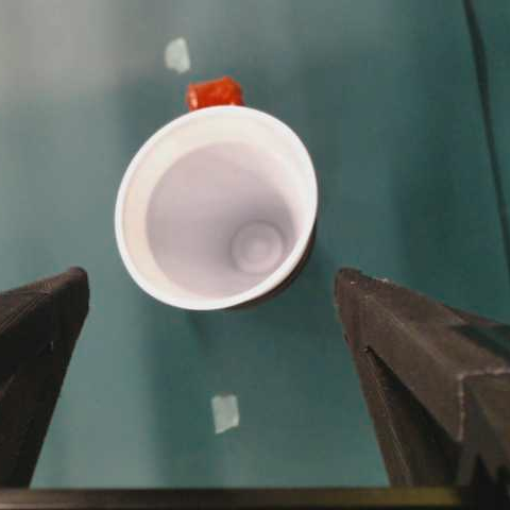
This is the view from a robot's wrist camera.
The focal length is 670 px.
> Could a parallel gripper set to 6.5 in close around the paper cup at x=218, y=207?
yes
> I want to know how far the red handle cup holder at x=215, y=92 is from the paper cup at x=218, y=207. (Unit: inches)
2.1 in
